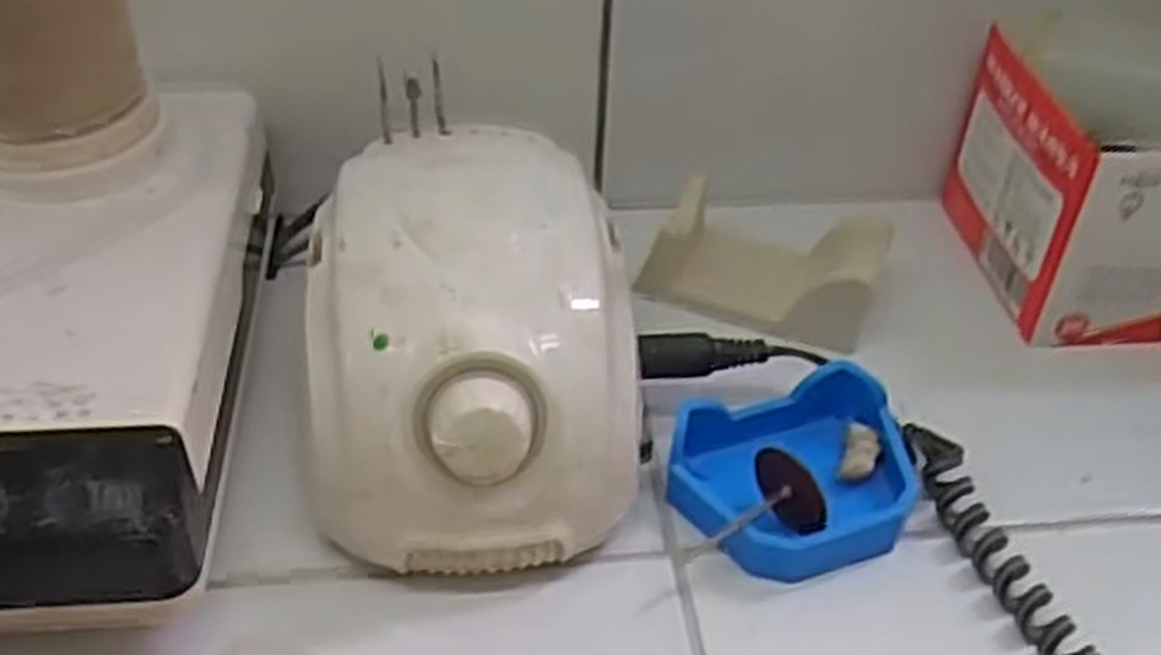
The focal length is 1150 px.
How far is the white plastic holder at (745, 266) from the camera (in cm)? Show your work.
Endpoints: (658, 232), (871, 299)
Physical size ≈ 8.8 cm
Size in the image = √((871 - 658)² + (299 - 232)²) = 223 px
Distance from the camera = focal length × physical size / size in the image = 1150 × 8.8 / 223 = 45.4 cm
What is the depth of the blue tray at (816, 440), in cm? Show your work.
Endpoints: (667, 500), (902, 435)
Physical size ≈ 7.9 cm
Size in the image = √((902 - 667)² + (500 - 435)²) = 244 px
Distance from the camera = focal length × physical size / size in the image = 1150 × 7.9 / 244 = 37.2 cm
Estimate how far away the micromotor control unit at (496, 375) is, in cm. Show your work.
Endpoints: (467, 125), (467, 574)
Physical size ≈ 14.5 cm
Size in the image = 574 - 125 = 449 px
Distance from the camera = focal length × physical size / size in the image = 1150 × 14.5 / 449 = 37.1 cm
